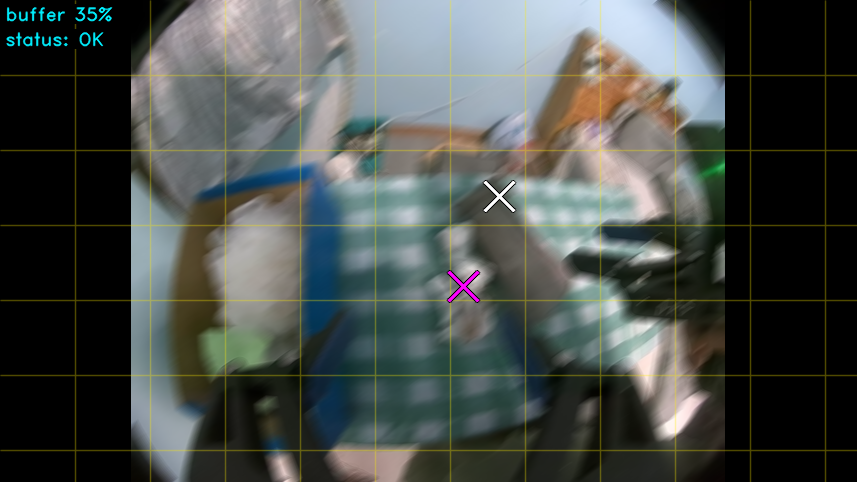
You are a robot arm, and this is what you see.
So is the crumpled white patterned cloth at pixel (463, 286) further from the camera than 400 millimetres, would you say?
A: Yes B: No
B
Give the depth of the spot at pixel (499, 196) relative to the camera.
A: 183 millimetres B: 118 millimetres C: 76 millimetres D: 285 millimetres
D
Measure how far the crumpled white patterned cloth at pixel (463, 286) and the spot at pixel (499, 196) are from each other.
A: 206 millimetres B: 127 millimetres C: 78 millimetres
B
